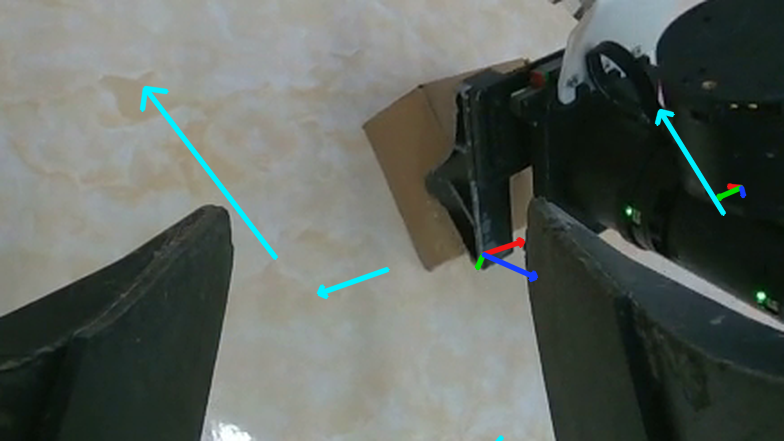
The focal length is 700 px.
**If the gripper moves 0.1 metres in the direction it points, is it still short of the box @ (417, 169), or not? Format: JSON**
{"result": true}

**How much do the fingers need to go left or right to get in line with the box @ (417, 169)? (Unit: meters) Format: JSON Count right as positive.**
{"right_m": 0.025}

